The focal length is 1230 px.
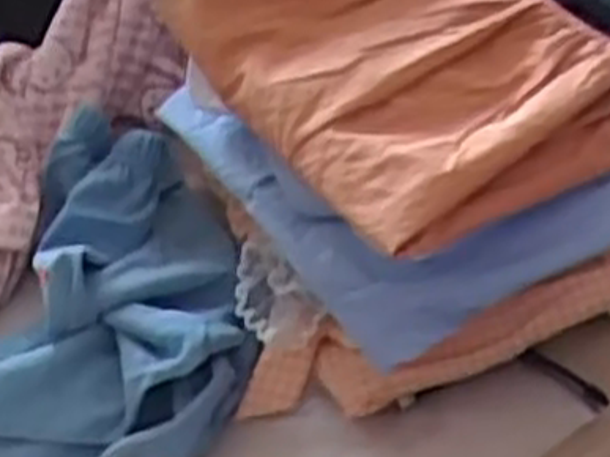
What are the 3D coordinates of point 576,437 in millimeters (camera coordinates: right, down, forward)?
(154, 119, 689)

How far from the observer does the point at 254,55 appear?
73.2cm

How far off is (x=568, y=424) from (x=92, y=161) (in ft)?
1.20

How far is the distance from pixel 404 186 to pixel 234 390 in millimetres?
195

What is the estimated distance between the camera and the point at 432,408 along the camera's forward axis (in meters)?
0.73

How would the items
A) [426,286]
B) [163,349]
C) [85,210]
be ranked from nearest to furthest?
[426,286] < [163,349] < [85,210]

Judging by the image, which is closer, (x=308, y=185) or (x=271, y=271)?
(x=308, y=185)

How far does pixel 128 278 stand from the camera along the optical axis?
77.8cm

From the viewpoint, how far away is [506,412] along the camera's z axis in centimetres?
71.7

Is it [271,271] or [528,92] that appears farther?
[271,271]

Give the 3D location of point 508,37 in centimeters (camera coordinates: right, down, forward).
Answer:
(12.1, -11.4, 72.0)

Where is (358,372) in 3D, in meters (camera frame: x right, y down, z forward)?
(0.032, 0.086, 0.733)

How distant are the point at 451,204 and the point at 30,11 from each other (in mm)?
496

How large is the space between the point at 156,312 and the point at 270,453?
0.11 meters

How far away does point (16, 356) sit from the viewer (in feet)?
2.47

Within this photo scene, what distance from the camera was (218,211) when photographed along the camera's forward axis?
0.89 m

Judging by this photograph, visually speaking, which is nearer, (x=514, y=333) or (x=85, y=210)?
(x=514, y=333)

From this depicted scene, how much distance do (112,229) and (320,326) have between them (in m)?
0.16

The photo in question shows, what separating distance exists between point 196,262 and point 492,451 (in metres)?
0.23

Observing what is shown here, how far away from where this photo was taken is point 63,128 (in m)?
0.84

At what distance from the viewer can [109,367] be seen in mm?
745

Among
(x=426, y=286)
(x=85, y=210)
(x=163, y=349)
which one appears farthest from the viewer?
(x=85, y=210)

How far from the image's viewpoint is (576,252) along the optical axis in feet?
2.25
